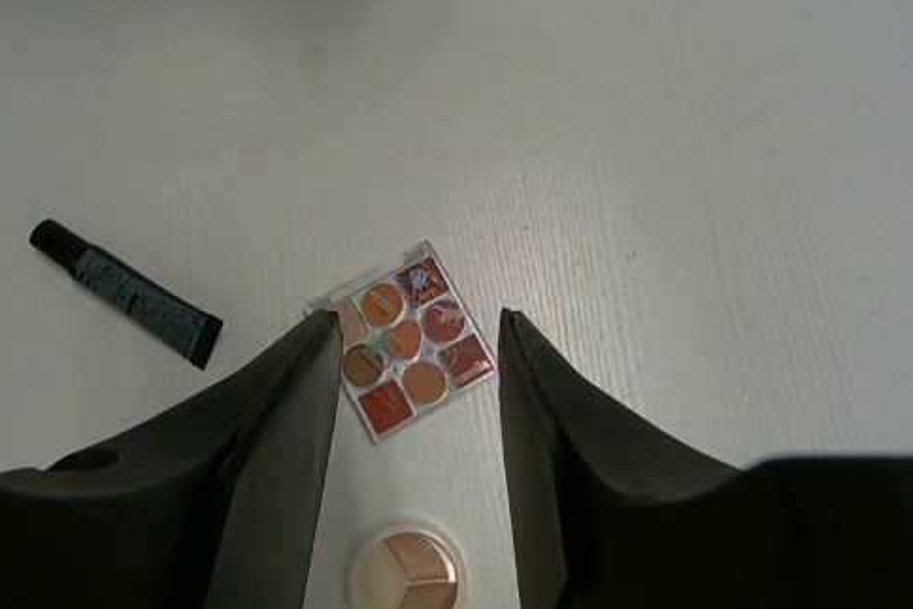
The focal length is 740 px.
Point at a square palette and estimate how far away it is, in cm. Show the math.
Location: (417, 349)
Edges: (365, 273), (437, 407)
Size in pixels = √((437 - 365)² + (407 - 273)²) = 152 px
Physical size ≈ 7.1 cm
Distance = focal length · physical size / size in pixels = 740 · 7.1 / 152 = 34.6 cm
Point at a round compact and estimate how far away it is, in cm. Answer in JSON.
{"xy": [408, 574], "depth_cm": 30.5}
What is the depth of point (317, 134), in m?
0.365
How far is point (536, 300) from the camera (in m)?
0.350
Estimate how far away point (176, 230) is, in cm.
35.0
